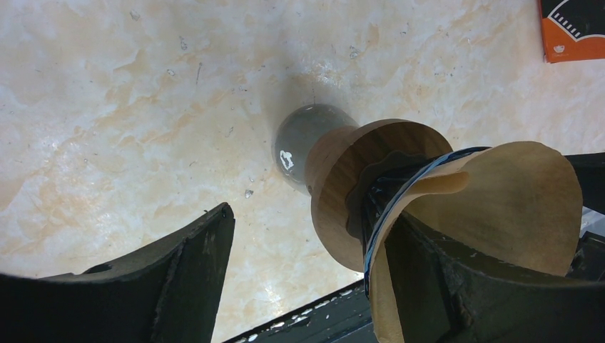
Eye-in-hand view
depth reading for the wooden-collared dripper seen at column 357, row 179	17.0 centimetres
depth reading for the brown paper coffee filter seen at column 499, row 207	15.3 centimetres
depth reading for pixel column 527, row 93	38.5 centimetres
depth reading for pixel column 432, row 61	32.9 centimetres
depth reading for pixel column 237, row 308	34.8 centimetres
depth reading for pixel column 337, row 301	39.0 centimetres
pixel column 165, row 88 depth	25.9 centimetres
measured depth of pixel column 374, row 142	16.9 centimetres
